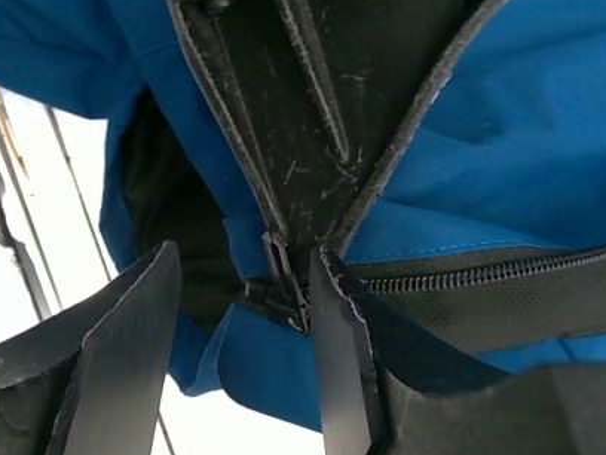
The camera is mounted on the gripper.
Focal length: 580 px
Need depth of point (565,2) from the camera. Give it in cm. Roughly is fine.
Around 23 cm.
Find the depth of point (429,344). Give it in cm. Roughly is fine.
Its depth is about 9 cm.
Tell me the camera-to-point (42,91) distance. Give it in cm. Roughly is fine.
27 cm, roughly.
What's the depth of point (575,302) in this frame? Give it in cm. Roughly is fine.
About 28 cm from the camera.
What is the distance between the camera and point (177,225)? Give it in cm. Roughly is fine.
Looks like 26 cm.
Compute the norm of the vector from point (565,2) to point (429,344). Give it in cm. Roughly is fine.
They're about 20 cm apart.
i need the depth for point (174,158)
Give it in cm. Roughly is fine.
Maybe 27 cm.
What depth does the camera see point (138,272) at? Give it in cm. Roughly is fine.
It's 12 cm away.
